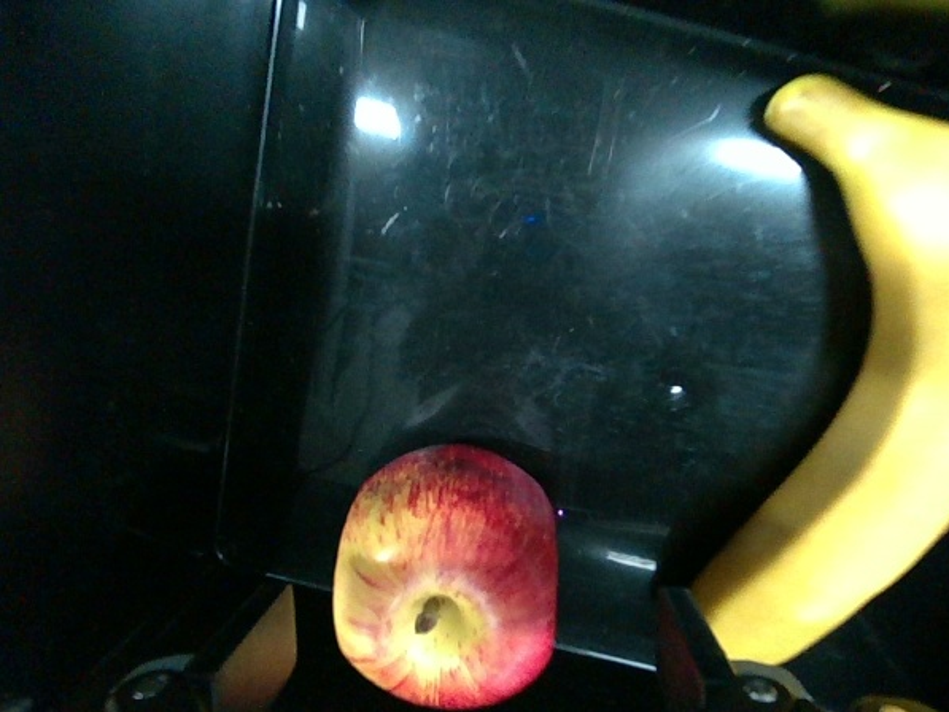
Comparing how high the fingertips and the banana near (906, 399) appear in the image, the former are lower.
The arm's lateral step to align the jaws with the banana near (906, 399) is 12.1 cm right.
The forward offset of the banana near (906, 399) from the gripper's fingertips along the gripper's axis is 1.3 cm.
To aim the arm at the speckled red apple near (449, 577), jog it 0.6 cm left and 1.3 cm up.
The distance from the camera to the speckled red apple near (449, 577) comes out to 16.0 cm.
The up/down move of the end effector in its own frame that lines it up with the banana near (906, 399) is 5.8 cm up.
